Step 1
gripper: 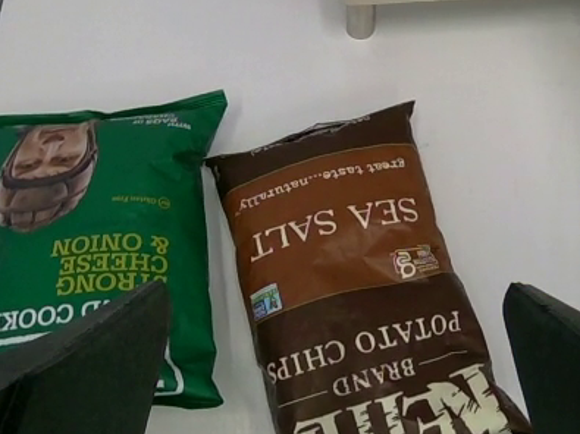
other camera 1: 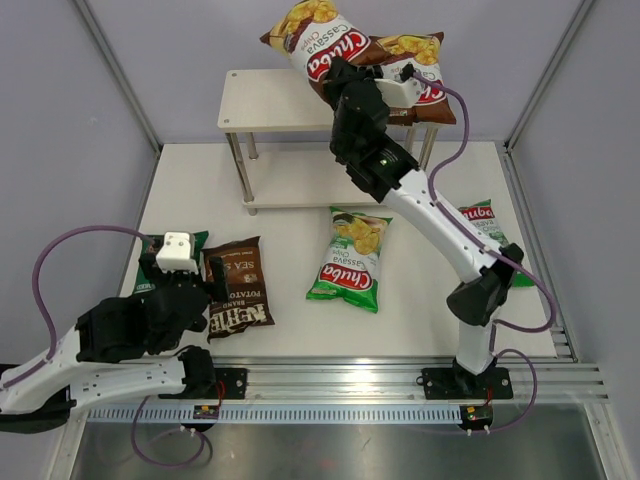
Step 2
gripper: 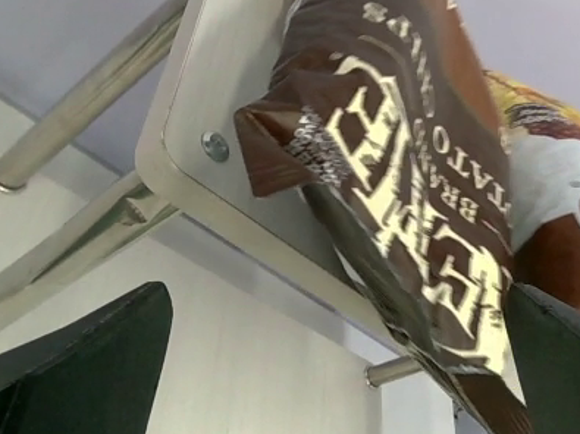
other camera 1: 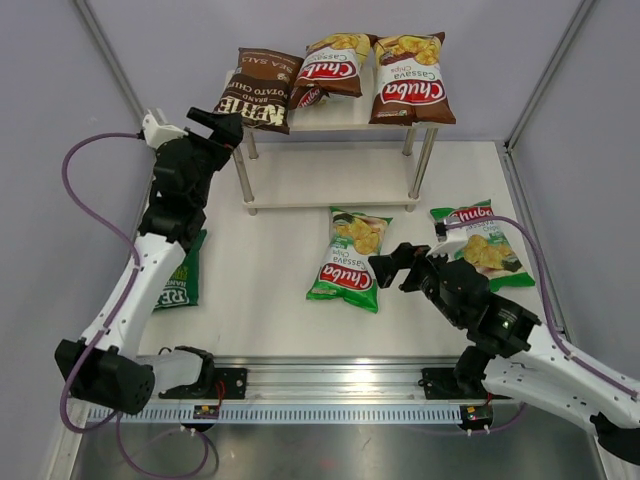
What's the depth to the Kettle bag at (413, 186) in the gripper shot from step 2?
About 0.190 m from the camera.
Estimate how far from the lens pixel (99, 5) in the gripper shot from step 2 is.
Around 0.491 m.
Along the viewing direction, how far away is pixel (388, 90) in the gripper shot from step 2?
That's 0.177 m.
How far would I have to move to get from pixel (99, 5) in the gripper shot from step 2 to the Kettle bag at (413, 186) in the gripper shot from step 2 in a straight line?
Straight line: 0.397 m.
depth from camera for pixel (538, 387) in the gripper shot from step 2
Estimated at 0.122 m.
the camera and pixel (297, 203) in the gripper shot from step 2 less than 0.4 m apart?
yes
